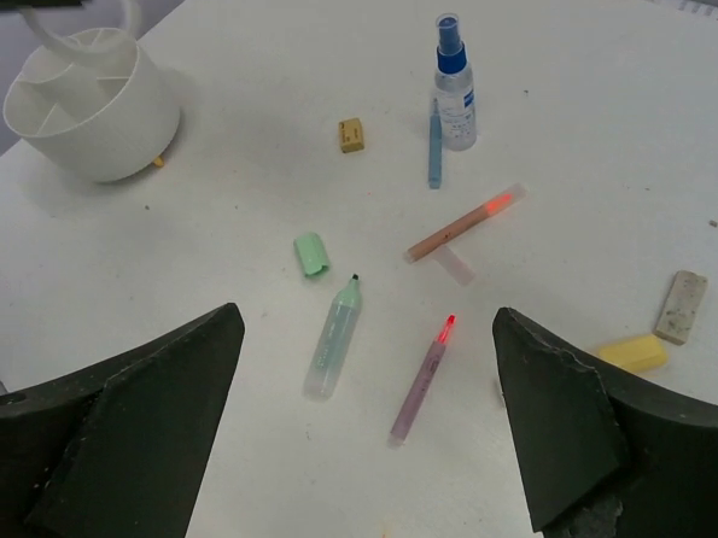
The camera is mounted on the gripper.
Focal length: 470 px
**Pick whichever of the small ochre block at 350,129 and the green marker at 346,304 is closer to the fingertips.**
Out of the small ochre block at 350,129 and the green marker at 346,304, the TCP is closer to the green marker.

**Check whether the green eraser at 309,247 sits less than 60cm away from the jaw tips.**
Yes

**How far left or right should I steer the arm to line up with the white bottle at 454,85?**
In the left-right direction, the white bottle at 454,85 is displaced from the claw by 6.0cm to the right.

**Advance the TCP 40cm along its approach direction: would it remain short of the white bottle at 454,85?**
No

